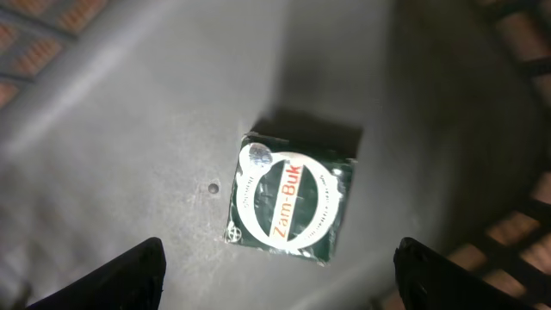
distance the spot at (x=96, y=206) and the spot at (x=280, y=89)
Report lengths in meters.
0.14 m
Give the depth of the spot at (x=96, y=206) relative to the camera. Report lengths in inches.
7 in
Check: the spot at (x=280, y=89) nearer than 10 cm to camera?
no
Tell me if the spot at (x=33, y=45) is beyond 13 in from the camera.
no
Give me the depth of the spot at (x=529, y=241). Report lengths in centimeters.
14 cm
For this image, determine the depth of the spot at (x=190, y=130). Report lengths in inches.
7 in
